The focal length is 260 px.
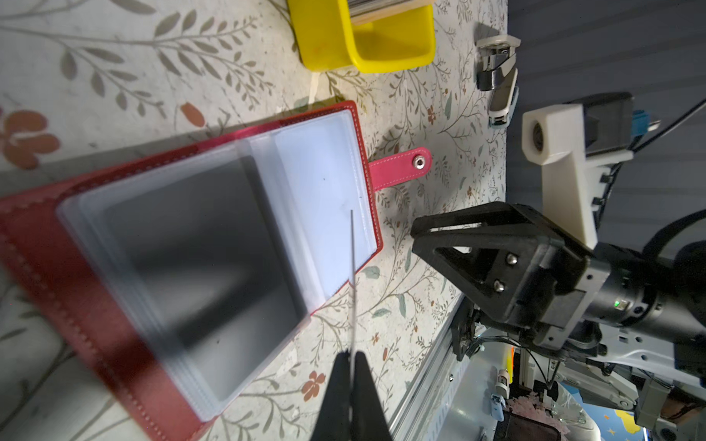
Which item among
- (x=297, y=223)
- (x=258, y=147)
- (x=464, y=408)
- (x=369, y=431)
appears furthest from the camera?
(x=464, y=408)

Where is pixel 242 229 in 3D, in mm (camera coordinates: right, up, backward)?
(-48, -4, -111)

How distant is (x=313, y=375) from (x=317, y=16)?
18.5 cm

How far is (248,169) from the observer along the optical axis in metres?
0.11

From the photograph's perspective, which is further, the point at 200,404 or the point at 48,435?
the point at 200,404

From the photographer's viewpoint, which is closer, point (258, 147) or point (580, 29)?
point (258, 147)

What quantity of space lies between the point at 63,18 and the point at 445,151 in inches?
11.89

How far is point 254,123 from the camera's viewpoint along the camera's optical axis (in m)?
0.12

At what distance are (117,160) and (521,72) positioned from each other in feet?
2.23

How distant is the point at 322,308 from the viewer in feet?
0.55

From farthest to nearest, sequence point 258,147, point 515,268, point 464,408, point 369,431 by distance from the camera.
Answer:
1. point 464,408
2. point 515,268
3. point 258,147
4. point 369,431

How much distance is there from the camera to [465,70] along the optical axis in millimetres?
334

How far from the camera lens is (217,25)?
0.11m

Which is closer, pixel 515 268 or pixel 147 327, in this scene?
pixel 147 327

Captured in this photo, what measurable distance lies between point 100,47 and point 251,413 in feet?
0.51

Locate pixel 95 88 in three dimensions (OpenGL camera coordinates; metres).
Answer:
(-0.081, 0.039, -0.080)

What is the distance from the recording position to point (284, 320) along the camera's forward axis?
132 mm

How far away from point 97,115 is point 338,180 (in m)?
0.10

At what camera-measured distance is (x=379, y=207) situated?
0.21 metres

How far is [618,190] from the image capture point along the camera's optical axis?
51.6 centimetres

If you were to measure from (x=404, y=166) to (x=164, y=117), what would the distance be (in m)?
0.15

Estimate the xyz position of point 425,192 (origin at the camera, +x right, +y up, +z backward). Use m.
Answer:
(0.075, 0.027, -0.273)

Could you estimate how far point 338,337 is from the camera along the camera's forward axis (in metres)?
0.18
